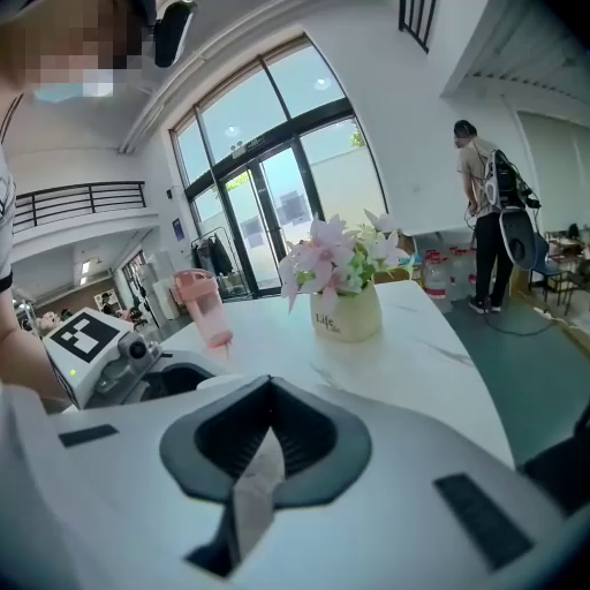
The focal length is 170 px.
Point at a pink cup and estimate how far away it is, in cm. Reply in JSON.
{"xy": [197, 287], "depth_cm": 32.7}
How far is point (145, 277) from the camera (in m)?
3.76
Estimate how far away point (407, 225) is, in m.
1.71
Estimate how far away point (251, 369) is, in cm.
26.2
